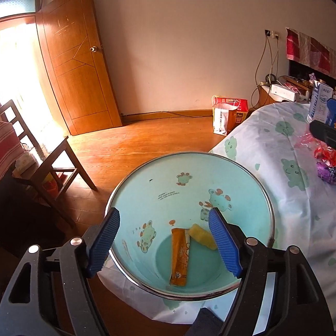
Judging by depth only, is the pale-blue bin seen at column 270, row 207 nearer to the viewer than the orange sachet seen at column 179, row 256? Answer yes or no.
Yes.

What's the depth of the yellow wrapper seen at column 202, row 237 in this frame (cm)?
35.6 cm.

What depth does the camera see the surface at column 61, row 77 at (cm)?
131.4 cm.

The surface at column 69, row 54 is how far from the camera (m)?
1.136 m.

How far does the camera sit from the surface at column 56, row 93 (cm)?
145.0 cm.

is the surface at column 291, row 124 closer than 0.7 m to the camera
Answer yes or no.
Yes.

